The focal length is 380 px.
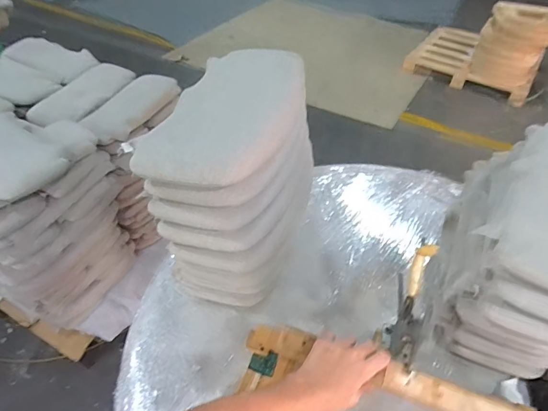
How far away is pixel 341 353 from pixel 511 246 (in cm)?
29.4

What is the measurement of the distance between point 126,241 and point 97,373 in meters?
0.57

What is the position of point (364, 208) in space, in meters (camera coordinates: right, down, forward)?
(0.264, 0.008, 1.101)

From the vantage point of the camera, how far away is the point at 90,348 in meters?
1.59

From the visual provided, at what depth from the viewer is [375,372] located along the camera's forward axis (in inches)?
22.04

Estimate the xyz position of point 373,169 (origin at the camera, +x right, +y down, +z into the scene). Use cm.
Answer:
(32.2, -11.5, 121.5)

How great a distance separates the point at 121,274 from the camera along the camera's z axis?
1686 mm

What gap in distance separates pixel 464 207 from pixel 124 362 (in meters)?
0.83

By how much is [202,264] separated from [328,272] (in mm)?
346

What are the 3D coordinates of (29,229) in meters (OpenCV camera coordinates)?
(-0.750, 0.074, 1.160)

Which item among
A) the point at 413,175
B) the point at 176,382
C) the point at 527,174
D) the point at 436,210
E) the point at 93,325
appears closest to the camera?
the point at 527,174

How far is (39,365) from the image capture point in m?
1.61

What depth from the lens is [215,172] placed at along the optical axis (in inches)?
21.27

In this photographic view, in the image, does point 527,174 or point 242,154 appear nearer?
point 242,154

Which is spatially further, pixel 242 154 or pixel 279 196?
pixel 279 196

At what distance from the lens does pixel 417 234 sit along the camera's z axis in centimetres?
102.2

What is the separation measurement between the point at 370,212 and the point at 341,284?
0.27 metres

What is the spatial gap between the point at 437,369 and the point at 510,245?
1.136 ft

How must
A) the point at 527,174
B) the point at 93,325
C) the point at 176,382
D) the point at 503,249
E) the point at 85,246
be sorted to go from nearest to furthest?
the point at 503,249
the point at 527,174
the point at 176,382
the point at 85,246
the point at 93,325

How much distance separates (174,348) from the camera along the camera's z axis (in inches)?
31.26

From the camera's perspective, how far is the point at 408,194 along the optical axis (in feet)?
3.74

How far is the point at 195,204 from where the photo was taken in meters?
0.63
